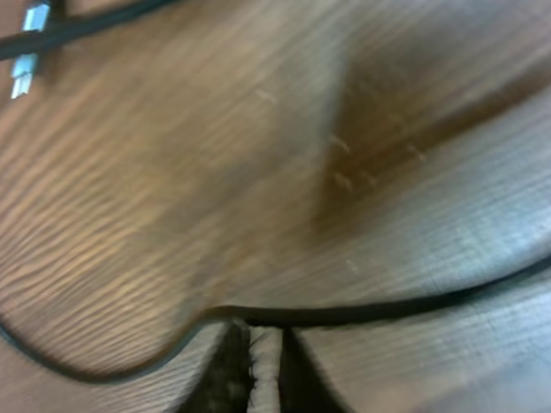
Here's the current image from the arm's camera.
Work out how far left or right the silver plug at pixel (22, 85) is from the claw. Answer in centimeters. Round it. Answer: Left 9 cm
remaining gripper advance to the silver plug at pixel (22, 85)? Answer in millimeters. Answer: 64 mm
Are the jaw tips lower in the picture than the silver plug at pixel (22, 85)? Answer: Yes
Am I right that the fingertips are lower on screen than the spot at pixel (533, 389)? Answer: No
